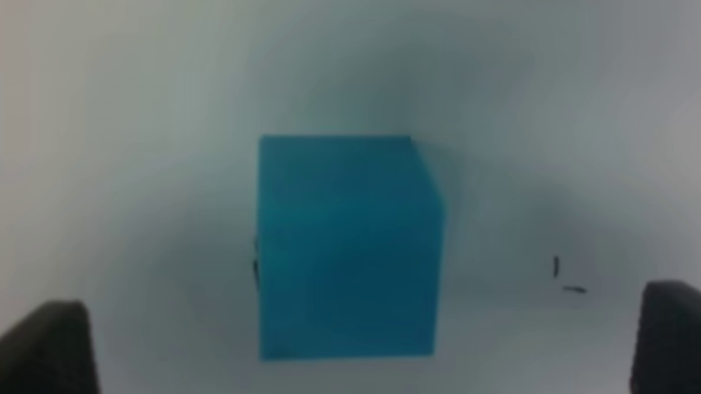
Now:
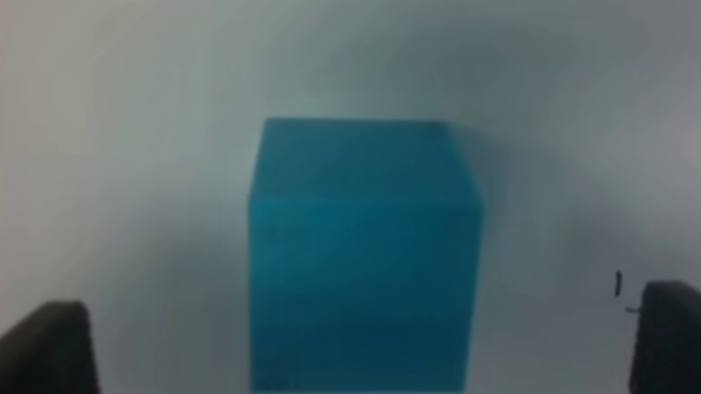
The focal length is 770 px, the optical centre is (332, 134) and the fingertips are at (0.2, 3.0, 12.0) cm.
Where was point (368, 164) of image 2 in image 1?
[349, 173]
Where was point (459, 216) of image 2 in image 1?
[426, 218]
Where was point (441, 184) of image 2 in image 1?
[411, 188]
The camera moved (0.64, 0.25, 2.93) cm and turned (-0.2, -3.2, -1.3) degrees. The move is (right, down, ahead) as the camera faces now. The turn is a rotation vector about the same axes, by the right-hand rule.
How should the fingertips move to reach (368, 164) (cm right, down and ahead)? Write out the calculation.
In image 1: (349, 173)
Lens distortion: small
Corrected for the turn = (349, 173) rotated by (0.2, 3.2, 1.3) degrees = (391, 171)
Shift in x = 391 - 368 = 23 px
Pixels from centre = 391 - 332 = 59 px
Depth = (focal length * move right - pixels from centre * move ahead) / shift = (770 * 0.64 - 59 * 2.93) / 23 = (492.8 - 172.87) / 23 = 319.93 / 23 = 13.9 cm
Right of the camera = (x - centre x) * depth / focal length = (368 - 332) * 13.9 / 770 = 0.6 cm
Down from the camera = (y - centre y) * depth / focal length = (164 - 134) * 13.9 / 770 = 0.5 cm
Offset = (right, down, depth) - fingertips = (0.6, 0.5, 13.9) - (0.2, 3.0, 12.0) = (0.4, -2.5, 1.9) cm
Between the fingers? no
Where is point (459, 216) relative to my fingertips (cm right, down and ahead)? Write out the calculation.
In image 1: (426, 218)
Lens distortion: small
Corrected for the turn = (426, 218) rotated by (0.2, 3.2, 1.3) degrees = (468, 219)
Shift in x = 468 - 459 = 9 px, too small to triangulate
Depth by eye: about 12.9 cm
Right of the camera = (x - centre x) * depth / focal length = (459 - 332) * 12.9 / 770 = 2.1 cm
Down from the camera = (y - centre y) * depth / focal length = (216 - 134) * 12.9 / 770 = 1.4 cm
Offset = (right, down, depth) - fingertips = (2.1, 1.4, 12.9) - (0.2, 3.0, 12.0) = (1.9, -1.6, 0.9) cm
Between the fingers? maybe
